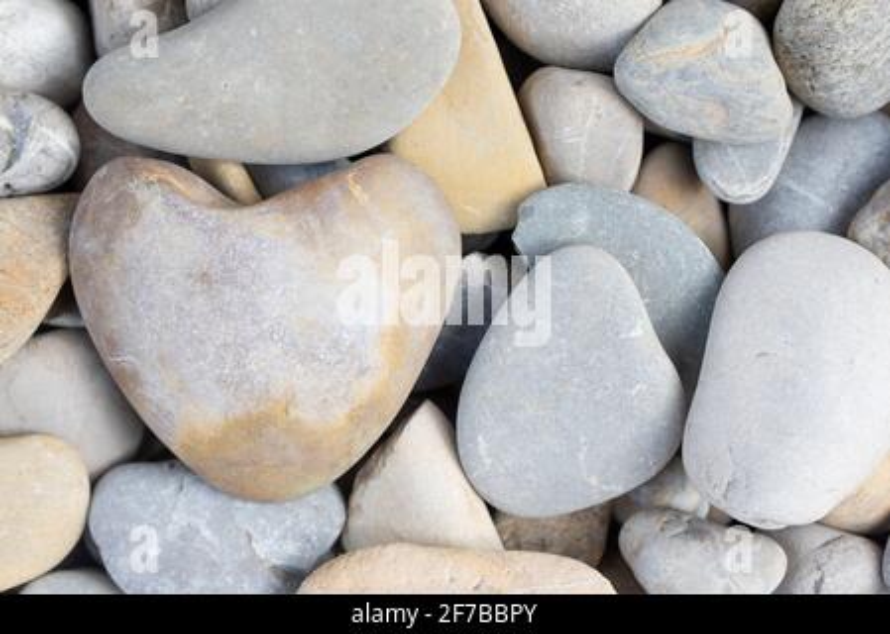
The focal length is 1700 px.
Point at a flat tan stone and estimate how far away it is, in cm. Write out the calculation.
Pixel: (454, 573)
Edge pixels: (316, 573), (613, 589)
Size in the image = sqrt((613 - 316)**2 + (589 - 573)**2) = 297 px
Physical size ~ 5.9 cm
Depth = focal length * physical size / size in the image = 1700 * 5.9 / 297 = 33.8 cm
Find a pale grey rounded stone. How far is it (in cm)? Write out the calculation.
Pixel: (569, 393)
Edge pixels: (536, 516), (605, 254)
Size in the image = sqrt((605 - 536)**2 + (516 - 254)**2) = 271 px
Physical size ~ 5.5 cm
Depth = focal length * physical size / size in the image = 1700 * 5.5 / 271 = 34.5 cm
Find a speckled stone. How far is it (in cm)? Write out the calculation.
Pixel: (207, 533)
Edge pixels: (90, 524), (332, 545)
Size in the image = sqrt((332 - 90)**2 + (545 - 524)**2) = 243 px
Physical size ~ 5.0 cm
Depth = focal length * physical size / size in the image = 1700 * 5.0 / 243 = 35.0 cm
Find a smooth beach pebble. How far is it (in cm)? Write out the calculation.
Pixel: (258, 316)
Edge pixels: (72, 280), (433, 343)
Size in the image = sqrt((433 - 72)**2 + (343 - 280)**2) = 366 px
Physical size ~ 7.2 cm
Depth = focal length * physical size / size in the image = 1700 * 7.2 / 366 = 33.4 cm
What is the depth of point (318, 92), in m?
0.34
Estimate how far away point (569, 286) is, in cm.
34.6
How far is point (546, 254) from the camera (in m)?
0.36
